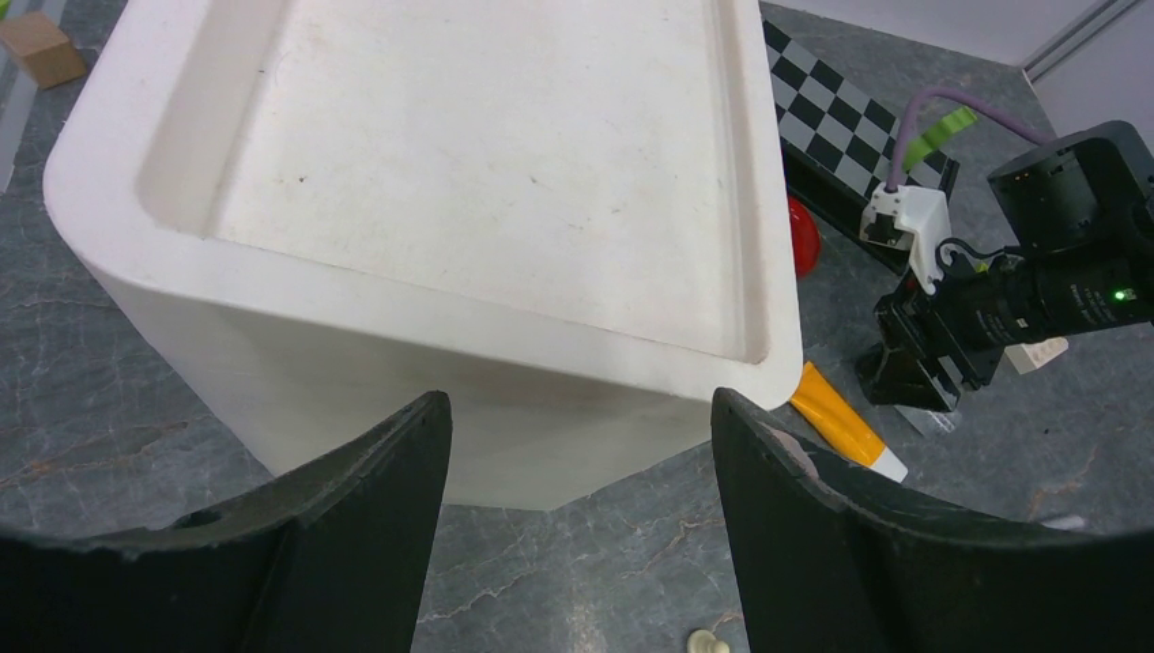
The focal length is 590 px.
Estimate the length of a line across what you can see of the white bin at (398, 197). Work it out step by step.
Physical size ≈ 19.2 cm
Opposite edges: (76, 254), (789, 254)
Size in the image = 789 - 76 = 713 px
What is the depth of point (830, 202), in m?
0.569
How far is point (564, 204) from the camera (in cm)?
19.5
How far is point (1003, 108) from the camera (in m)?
0.790
